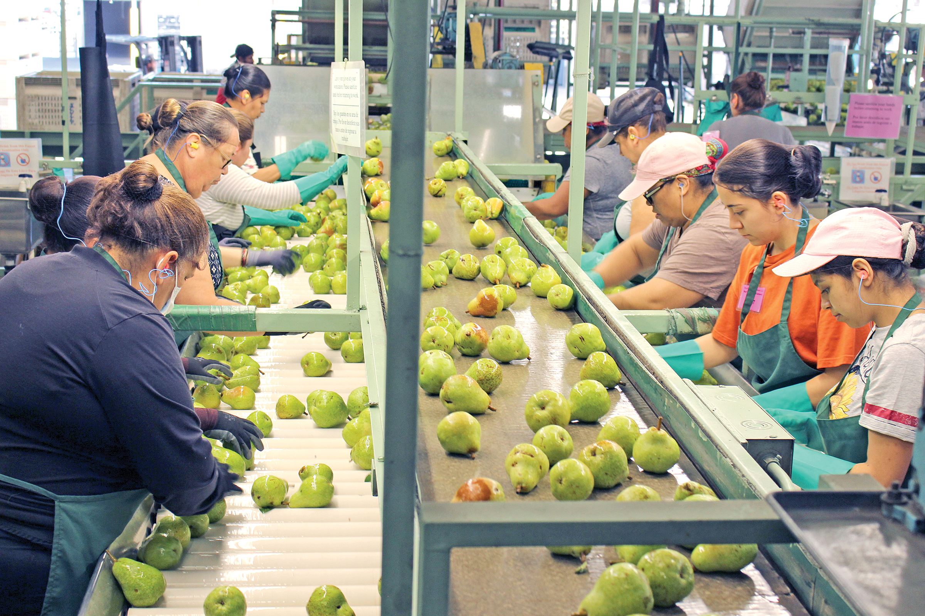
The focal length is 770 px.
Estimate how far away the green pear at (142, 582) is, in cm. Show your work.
Opposite edges: (114, 577), (164, 577)
True size ≈ 11.7 cm
Size in the image = 164 - 114 = 50 px
Distance from the camera = focal length · true size / size in the image = 770 · 11.7 / 50 = 180.2 cm
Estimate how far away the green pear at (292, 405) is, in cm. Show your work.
Opposite edges: (275, 407), (305, 407)
True size ≈ 10.8 cm
Size in the image = 305 - 275 = 30 px
Distance from the camera = focal length · true size / size in the image = 770 · 10.8 / 30 = 277.2 cm
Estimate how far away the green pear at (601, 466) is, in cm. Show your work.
Opposite edges: (593, 442), (617, 483)
True size ≈ 10.6 cm
Size in the image = √((617 - 593)² + (483 - 442)²) = 48 px
Distance from the camera = focal length · true size / size in the image = 770 · 10.6 / 48 = 170.0 cm
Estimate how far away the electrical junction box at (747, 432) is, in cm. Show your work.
Opposite edges: (704, 385), (789, 476)
True size ≈ 28.2 cm
Size in the image = √((789 - 704)² + (476 - 385)²) = 125 px
Distance from the camera = focal length · true size / size in the image = 770 · 28.2 / 125 = 173.7 cm
